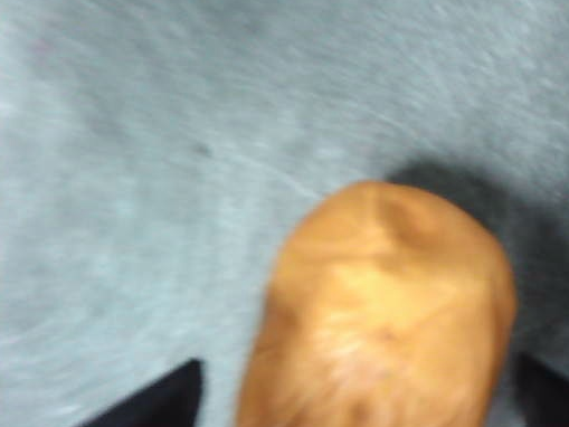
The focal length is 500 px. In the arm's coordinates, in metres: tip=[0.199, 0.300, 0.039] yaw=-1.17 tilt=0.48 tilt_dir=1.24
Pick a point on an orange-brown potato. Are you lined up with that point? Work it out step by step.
Orange-brown potato: pixel (377, 354)
Spot straight below the gripper: (361, 373)
Offset right in the picture ~ 0.015 m
Offset up in the picture ~ 0.014 m
Picture right, in the arm's axes = (cos(yaw), sin(yaw)) = (cos(-1.17), sin(-1.17)) = (0.390, -0.921)
Picture up, in the arm's axes = (-sin(yaw), cos(yaw)) = (0.921, 0.390)
Move = offset right * picture right + offset up * picture up = 0.015 * (0.390, -0.921) + 0.014 * (0.921, 0.390) = (0.019, -0.008) m
Target = tip + move = (0.199, 0.300) + (0.019, -0.008) = (0.218, 0.292) m
Length of the move = sqrt(0.019**2 + (-0.008)**2) = 0.021 m
Lined up (within 0.02 m)? 0.021 >= 0.02, so no
